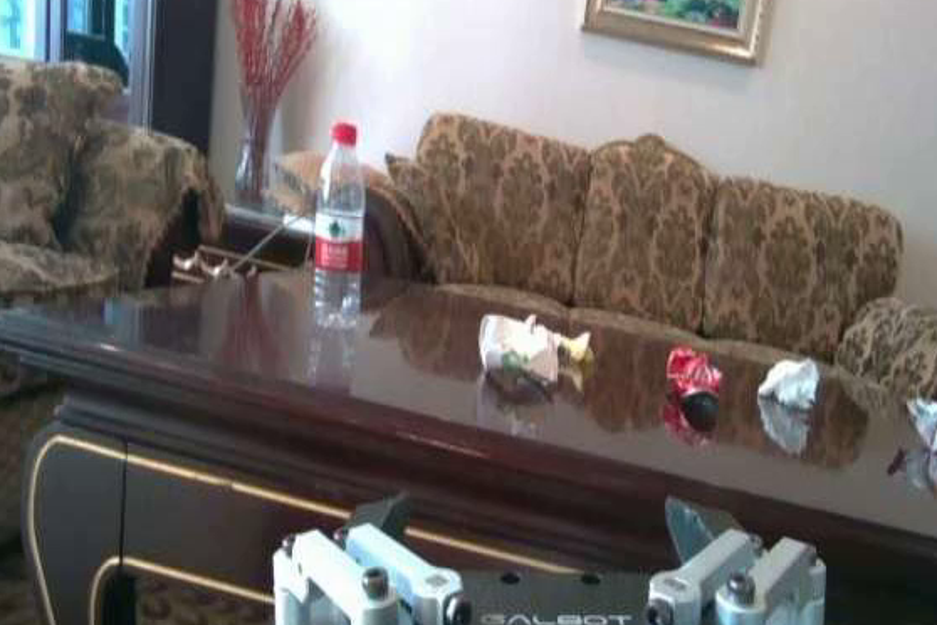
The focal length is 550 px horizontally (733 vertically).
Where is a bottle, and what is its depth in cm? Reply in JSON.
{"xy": [341, 199], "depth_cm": 73.8}
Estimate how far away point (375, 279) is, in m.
1.19
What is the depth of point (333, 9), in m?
2.61
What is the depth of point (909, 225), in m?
2.46
